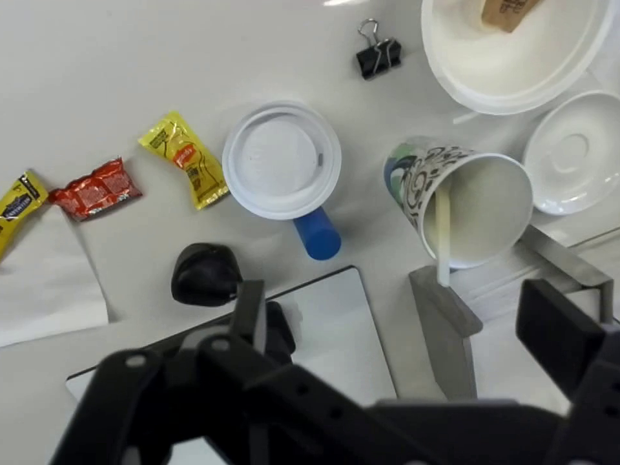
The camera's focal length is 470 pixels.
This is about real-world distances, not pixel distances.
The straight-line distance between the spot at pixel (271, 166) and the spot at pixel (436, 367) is 30 centimetres.
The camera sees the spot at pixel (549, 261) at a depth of 45 centimetres.
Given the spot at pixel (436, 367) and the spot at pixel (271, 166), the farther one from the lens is the spot at pixel (436, 367).
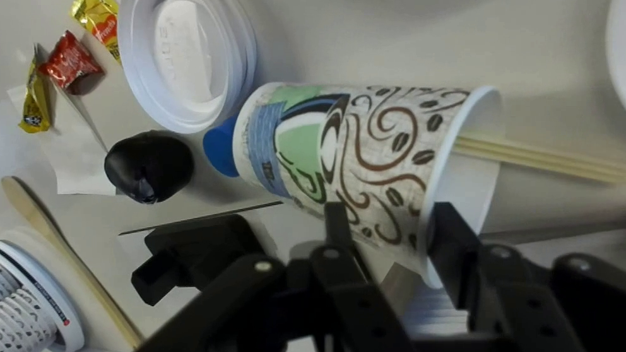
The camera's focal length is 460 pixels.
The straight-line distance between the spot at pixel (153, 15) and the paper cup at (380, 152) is 19 centimetres.
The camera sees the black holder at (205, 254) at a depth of 35 centimetres.
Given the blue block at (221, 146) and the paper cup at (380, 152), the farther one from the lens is the blue block.
